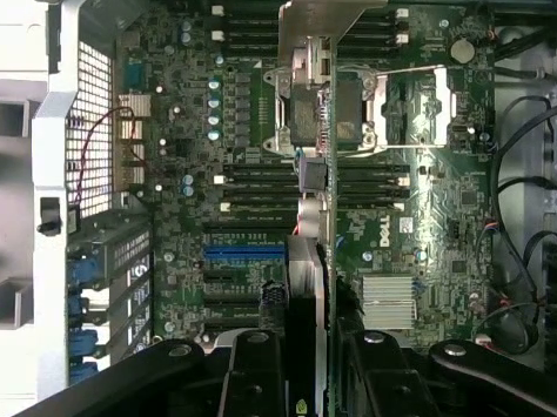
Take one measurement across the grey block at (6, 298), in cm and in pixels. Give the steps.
True size ≈ 4.0 cm
Endpoints: (6, 280), (6, 329)
Apparent size = 329 - 280 = 49 px
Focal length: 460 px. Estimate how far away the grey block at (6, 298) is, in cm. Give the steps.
Depth = focal length × true size / apparent size = 460 × 4.0 / 49 = 37.6 cm
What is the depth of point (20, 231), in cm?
39.1
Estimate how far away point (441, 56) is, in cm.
38.5
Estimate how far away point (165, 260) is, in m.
0.382
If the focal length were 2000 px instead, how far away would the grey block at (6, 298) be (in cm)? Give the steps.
Depth = focal length × true size / apparent size = 2000 × 4.0 / 49 = 163.3 cm
